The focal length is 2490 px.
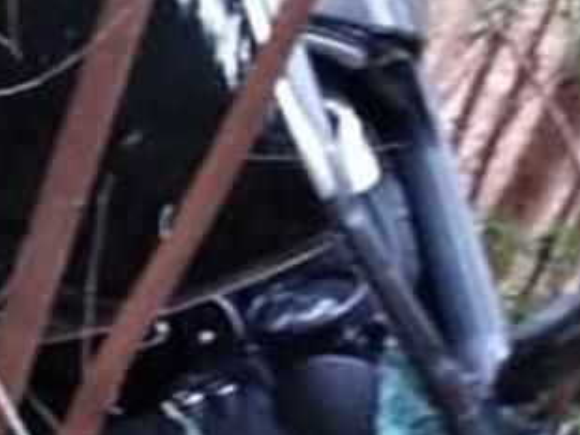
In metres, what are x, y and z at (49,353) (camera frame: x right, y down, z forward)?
(-0.45, 0.26, 4.64)

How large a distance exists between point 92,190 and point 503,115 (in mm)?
3540

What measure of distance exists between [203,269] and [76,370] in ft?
1.00

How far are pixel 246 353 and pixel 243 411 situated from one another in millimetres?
117

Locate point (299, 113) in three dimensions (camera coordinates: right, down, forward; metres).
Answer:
(0.02, -0.19, 4.62)

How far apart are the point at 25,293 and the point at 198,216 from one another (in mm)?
592

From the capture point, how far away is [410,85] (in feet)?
17.0

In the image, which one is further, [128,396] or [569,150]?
[569,150]

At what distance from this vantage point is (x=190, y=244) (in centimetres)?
354

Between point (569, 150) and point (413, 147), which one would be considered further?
point (569, 150)

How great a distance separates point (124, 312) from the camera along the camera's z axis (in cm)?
361

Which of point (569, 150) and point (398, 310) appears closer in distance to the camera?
point (398, 310)

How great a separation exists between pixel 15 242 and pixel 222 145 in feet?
4.32

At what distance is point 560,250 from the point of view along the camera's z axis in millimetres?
7390

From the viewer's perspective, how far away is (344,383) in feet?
15.1

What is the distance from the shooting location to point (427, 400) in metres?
4.58

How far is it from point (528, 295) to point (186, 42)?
2.83m

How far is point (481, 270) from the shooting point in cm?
500

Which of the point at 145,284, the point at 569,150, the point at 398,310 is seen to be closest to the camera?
the point at 145,284

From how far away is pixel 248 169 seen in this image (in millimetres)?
4632

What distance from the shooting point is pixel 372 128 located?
5162 millimetres

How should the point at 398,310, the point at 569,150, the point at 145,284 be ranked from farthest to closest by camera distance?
1. the point at 569,150
2. the point at 398,310
3. the point at 145,284

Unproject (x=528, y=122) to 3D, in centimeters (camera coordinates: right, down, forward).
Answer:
(81, -32, 854)
